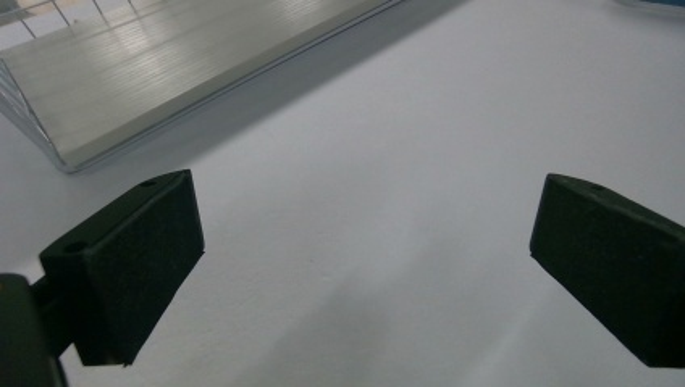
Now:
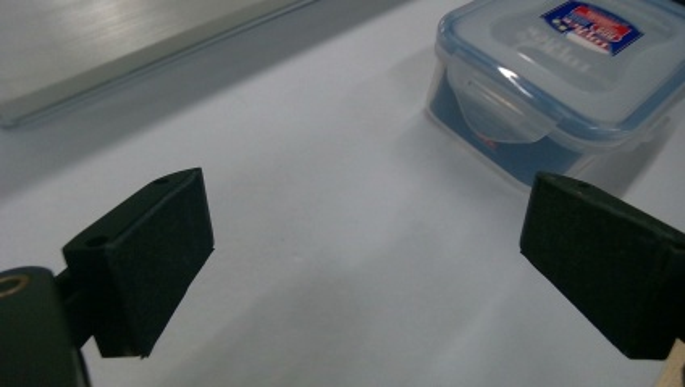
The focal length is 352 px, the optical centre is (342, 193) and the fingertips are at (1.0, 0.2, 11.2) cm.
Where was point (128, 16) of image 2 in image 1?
[167, 68]
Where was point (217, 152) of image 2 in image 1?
[251, 180]
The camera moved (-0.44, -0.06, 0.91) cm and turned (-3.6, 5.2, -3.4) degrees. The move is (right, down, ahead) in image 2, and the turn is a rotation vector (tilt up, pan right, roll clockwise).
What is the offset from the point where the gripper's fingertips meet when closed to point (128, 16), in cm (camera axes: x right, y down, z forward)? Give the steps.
In image 1: (167, 68)
Lens distortion: small
Without the rotation = (167, 68) rotated by (3.6, -5.2, 3.4) degrees = (129, 23)
Disparity in y = 23 - 16 = 7 px, too small to triangulate
Depth by eye: about 20.6 cm
Right of the camera: about -12.7 cm
Down from the camera: about -10.5 cm
Offset = (right, down, depth) - fingertips = (-12.7, -10.5, 20.6) - (1.0, 0.2, 11.2) = (-13.7, -10.7, 9.4) cm
Is that point where the fingertips would close? no
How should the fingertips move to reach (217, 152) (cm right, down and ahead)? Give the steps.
In image 1: (251, 180)
Lens distortion: small
Without the rotation = (251, 180) rotated by (3.6, -5.2, 3.4) degrees = (217, 151)
Disparity in y = 151 - 152 = -1 px, too small to triangulate
Depth by eye: about 17.2 cm
Right of the camera = (x - centre x) * depth / focal length = (217 - 342) * 17.2 / 352 = -6.1 cm
Down from the camera = (y - centre y) * depth / focal length = (152 - 193) * 17.2 / 352 = -2.0 cm
Offset = (right, down, depth) - fingertips = (-6.1, -2.0, 17.2) - (1.0, 0.2, 11.2) = (-7.1, -2.2, 6.0) cm
Is that point where the fingertips would close? no
